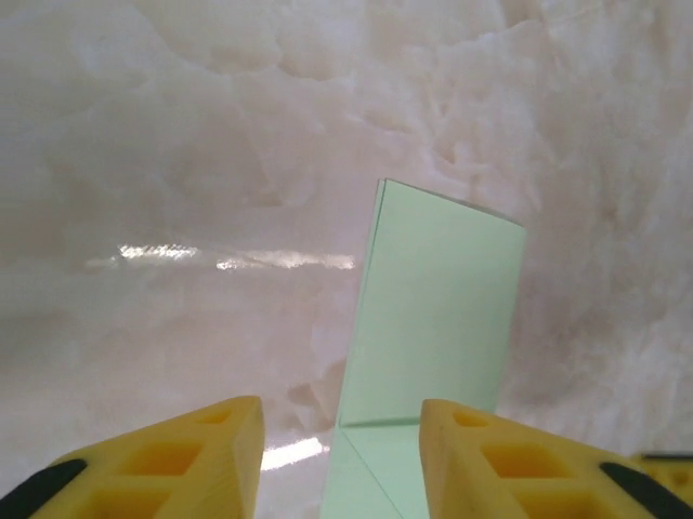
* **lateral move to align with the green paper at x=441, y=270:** right 4.3 cm
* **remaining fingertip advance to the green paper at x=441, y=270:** 9.8 cm
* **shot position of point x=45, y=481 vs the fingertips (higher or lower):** lower
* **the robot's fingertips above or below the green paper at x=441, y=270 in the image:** below
